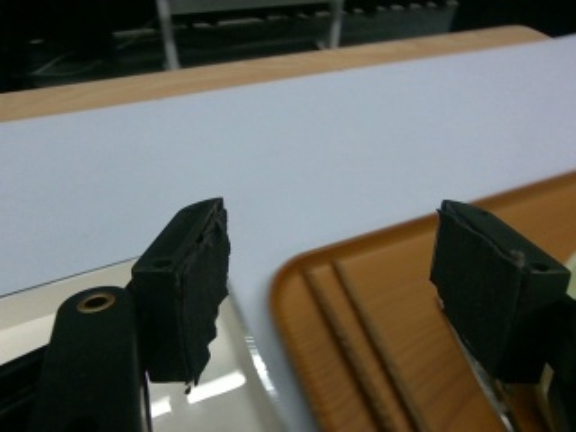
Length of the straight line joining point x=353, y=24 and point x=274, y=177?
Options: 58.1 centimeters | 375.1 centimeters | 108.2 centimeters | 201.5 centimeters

201.5 centimeters

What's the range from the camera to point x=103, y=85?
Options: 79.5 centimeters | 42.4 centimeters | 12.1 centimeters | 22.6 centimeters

42.4 centimeters

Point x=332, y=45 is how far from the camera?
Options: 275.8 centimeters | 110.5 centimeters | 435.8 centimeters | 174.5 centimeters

174.5 centimeters

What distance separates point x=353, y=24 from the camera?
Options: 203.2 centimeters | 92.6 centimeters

203.2 centimeters

